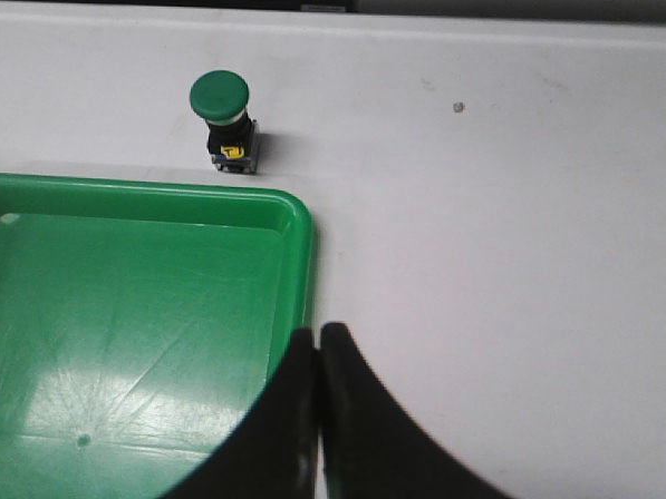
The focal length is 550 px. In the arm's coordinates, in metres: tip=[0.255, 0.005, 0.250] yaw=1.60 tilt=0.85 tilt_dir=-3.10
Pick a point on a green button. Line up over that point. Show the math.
Green button: at (220, 93)
Where the gripper would land: (337, 461)
Offset right in the picture ≈ -0.066 m
Offset up in the picture ≈ 0.208 m
Picture right, in the arm's axes = (cos(yaw), sin(yaw)) = (cos(1.60), sin(1.60)) = (-0.029, 1.000)
Picture up, in the arm's axes = (-sin(yaw), cos(yaw)) = (-1.000, -0.029)
Move = offset right × picture right + offset up × picture up = -0.066 × (-0.029, 1.000) + 0.208 × (-1.000, -0.029) = (-0.206, -0.072) m
Target = tip + move = (0.255, 0.005) + (-0.206, -0.072) = (0.049, -0.067) m
Length of the move = √((-0.206)² + (-0.072)²) = 0.218 m
Lined up already (within 0.02 m)? 0.218 ≥ 0.02, so no
